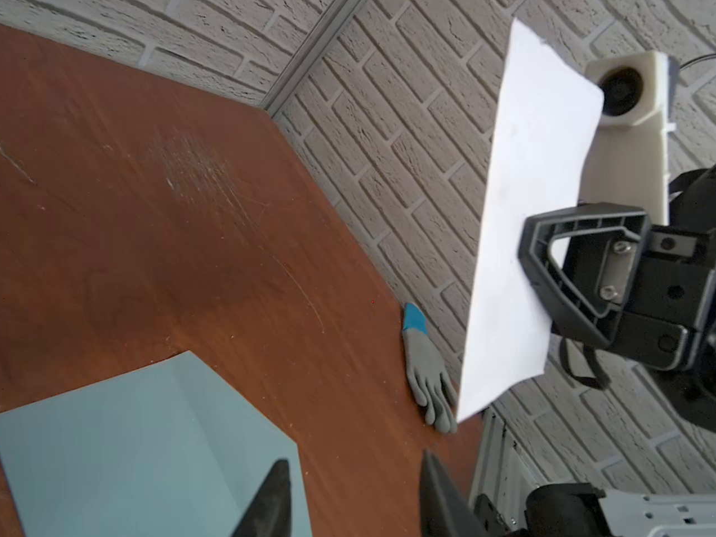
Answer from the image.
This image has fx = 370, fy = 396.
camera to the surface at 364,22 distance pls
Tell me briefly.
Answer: From the lens, the surface at 364,22 is about 28.2in away.
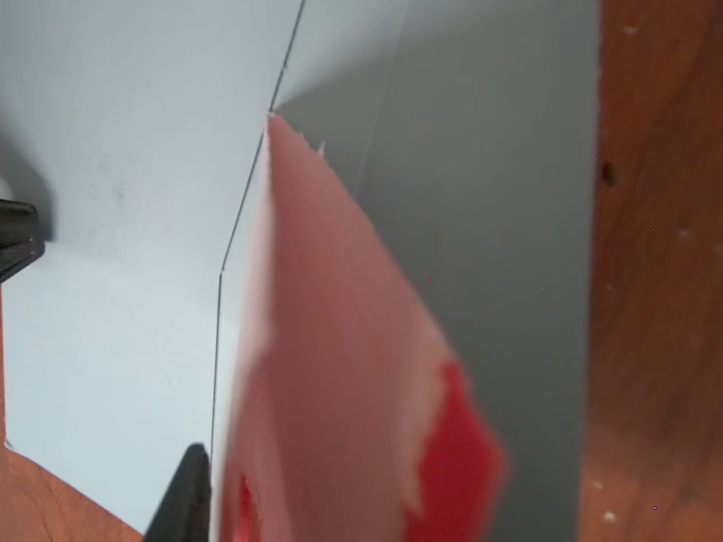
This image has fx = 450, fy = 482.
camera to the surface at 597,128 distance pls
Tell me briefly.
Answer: From the lens, the surface at 597,128 is about 3.5in away.
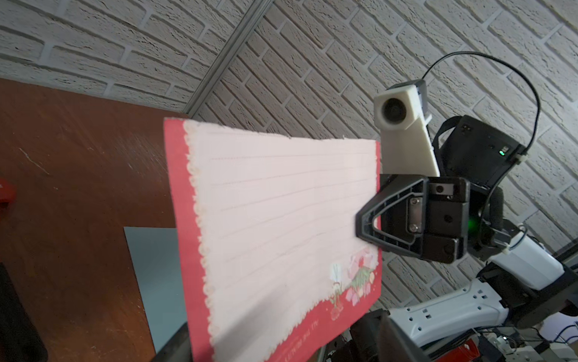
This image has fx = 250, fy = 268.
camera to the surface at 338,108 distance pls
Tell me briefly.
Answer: From the lens, the surface at 338,108 is about 29.6in away.
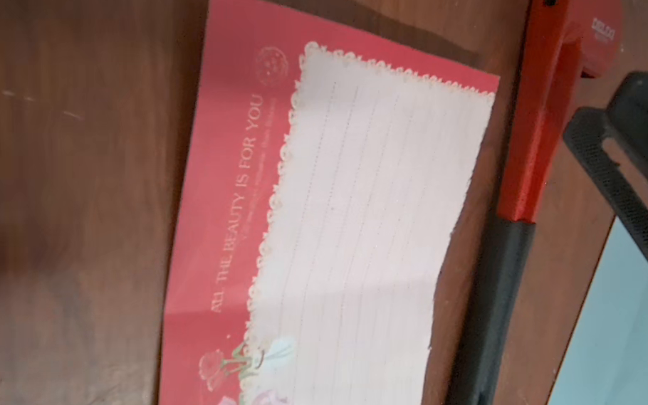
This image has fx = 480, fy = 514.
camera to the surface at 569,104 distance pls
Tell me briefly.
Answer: From the lens, the surface at 569,104 is about 8.5in away.
